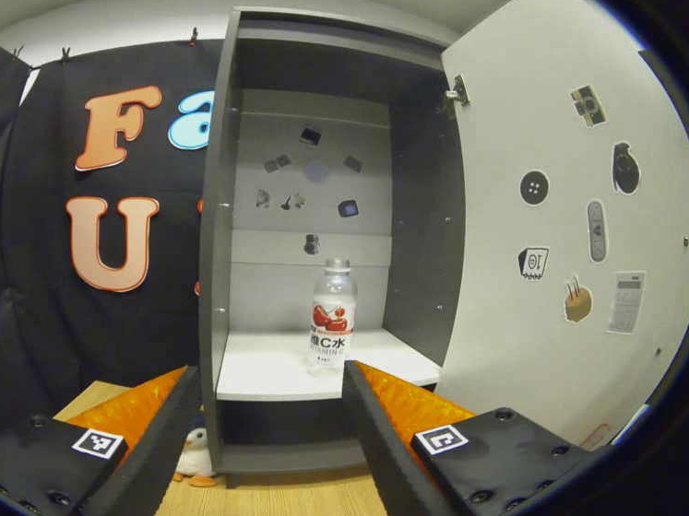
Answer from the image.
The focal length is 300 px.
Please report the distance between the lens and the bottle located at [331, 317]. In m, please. 0.426 m
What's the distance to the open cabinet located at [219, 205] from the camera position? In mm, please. 337 mm
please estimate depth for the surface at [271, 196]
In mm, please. 633 mm
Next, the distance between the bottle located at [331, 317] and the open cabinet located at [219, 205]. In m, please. 0.240 m
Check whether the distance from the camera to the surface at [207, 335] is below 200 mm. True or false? false
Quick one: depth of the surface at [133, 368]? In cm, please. 72.8 cm
